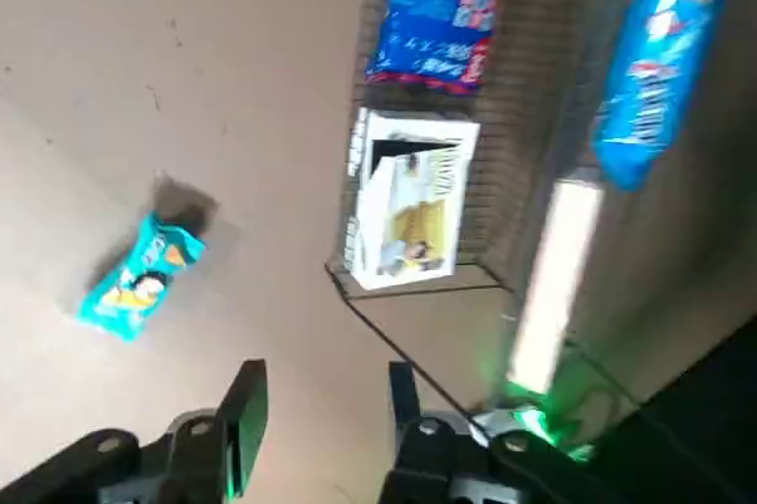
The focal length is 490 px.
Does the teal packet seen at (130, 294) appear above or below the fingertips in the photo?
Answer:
Above
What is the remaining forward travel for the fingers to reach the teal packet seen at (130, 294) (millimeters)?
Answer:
About 244 mm
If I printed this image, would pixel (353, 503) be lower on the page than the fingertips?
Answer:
Yes
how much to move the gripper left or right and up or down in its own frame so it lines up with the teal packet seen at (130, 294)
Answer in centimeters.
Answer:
Left: 18.1 cm / down: 4.3 cm
